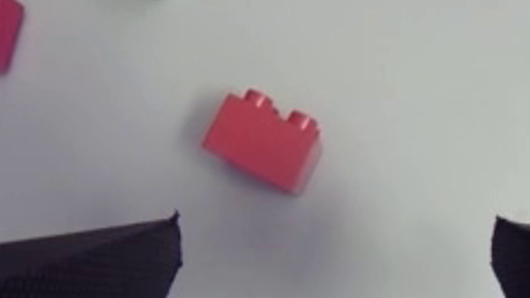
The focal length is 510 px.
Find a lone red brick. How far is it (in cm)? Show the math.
Pixel: (262, 143)
Edge pixels: (216, 115), (314, 164)
Span in pixels = √((314 - 216)² + (164 - 115)²) = 110 px
Actual span ≈ 3.4 cm
Distance from the camera = focal length · actual span / span in pixels = 510 · 3.4 / 110 = 15.8 cm
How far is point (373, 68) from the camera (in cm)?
18.9
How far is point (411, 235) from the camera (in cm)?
17.6
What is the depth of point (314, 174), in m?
0.18
